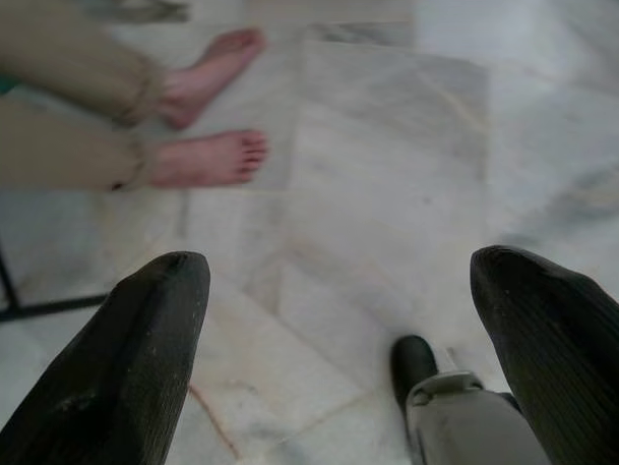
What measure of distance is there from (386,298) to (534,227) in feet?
0.84

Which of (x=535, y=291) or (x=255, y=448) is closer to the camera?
(x=535, y=291)

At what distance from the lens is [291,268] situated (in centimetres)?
69.5

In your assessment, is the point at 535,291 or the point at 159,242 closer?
the point at 535,291

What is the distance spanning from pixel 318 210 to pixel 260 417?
35.3 cm

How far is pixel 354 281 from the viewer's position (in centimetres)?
67.3

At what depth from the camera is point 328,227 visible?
0.69 m

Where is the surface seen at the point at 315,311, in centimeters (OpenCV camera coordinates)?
(1.0, 13.0, 67.8)

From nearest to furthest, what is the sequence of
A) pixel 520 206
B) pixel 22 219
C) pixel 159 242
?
pixel 520 206, pixel 159 242, pixel 22 219

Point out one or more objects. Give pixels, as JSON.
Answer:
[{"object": "marble floor", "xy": [389, 142]}]

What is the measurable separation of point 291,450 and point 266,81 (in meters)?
0.64

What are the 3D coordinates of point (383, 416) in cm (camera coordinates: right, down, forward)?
(11.5, 28.5, 63.8)

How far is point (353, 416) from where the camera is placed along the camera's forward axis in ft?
2.12

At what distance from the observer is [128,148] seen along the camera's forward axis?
605mm

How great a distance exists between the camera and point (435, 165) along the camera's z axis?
67.8cm

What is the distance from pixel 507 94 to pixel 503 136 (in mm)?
78

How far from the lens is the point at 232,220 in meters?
0.72

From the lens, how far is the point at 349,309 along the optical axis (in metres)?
0.67
